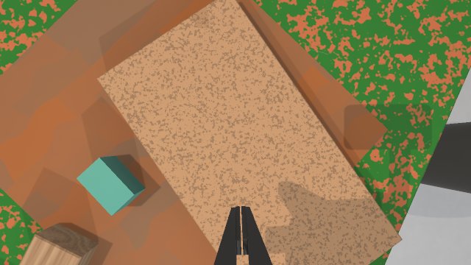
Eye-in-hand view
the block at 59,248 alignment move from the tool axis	Left by 13 cm, down by 7 cm.
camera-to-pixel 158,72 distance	26 cm.
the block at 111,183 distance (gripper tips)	12 cm.
